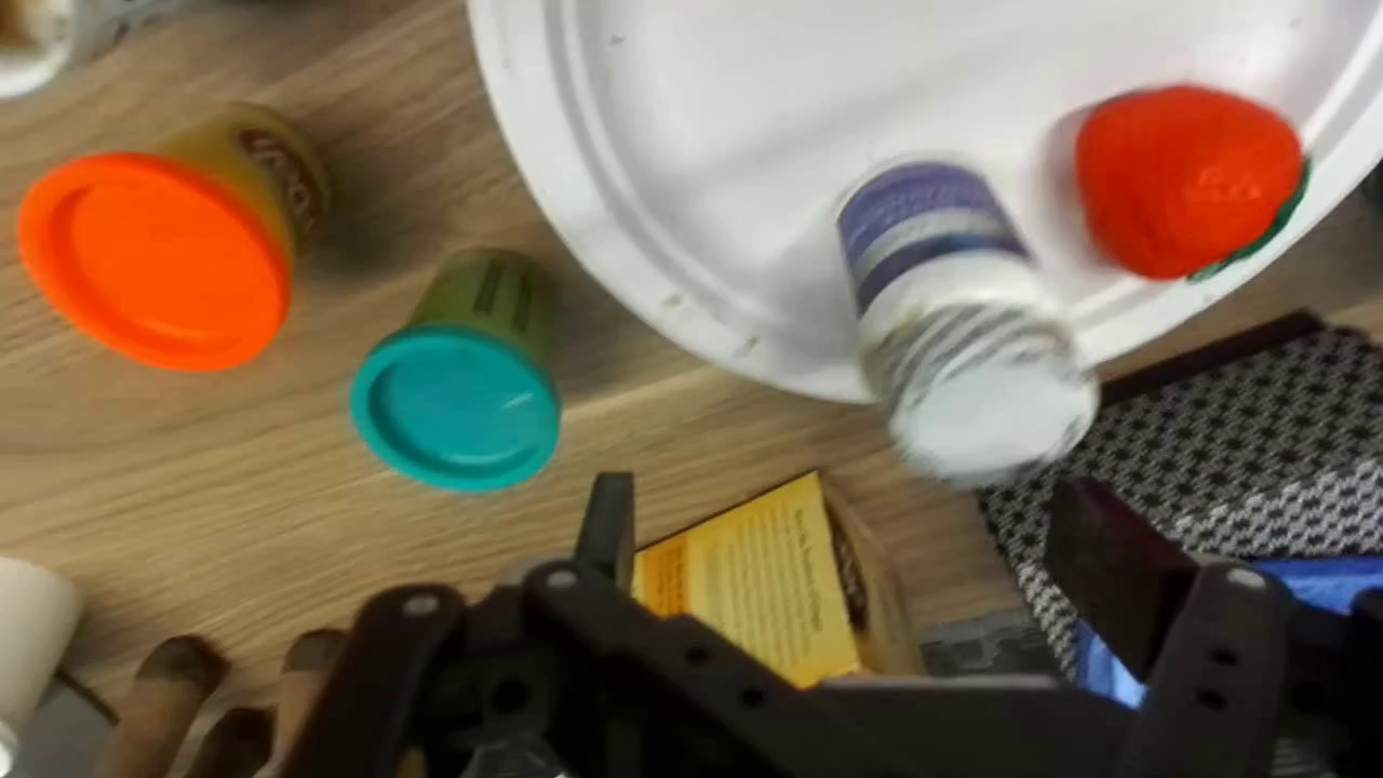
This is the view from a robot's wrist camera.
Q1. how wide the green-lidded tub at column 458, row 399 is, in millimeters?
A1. About 46 mm.

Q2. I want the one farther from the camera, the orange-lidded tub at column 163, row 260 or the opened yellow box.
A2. The opened yellow box.

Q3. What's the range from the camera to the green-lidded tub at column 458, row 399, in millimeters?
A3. About 195 mm.

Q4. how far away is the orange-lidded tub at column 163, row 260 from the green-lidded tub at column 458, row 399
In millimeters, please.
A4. About 69 mm.

